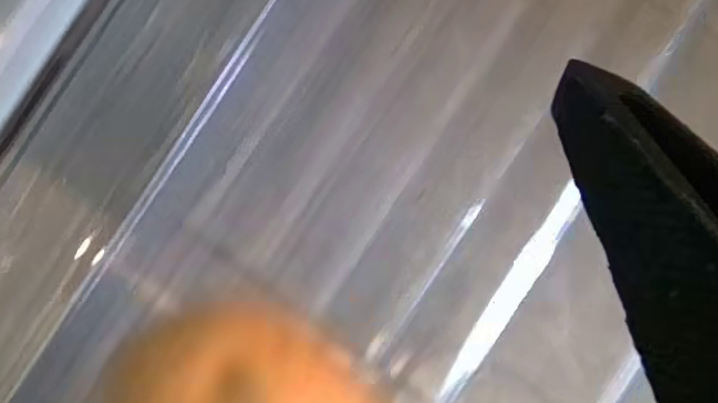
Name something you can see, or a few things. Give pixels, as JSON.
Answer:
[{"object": "fridge drawer", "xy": [339, 68]}]

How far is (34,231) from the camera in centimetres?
34.6

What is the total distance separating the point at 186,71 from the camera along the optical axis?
35.6 cm

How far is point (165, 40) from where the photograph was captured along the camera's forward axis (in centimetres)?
35.4

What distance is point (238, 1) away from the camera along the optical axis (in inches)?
14.13

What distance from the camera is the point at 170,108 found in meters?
0.355

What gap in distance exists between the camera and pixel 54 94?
1.137 ft
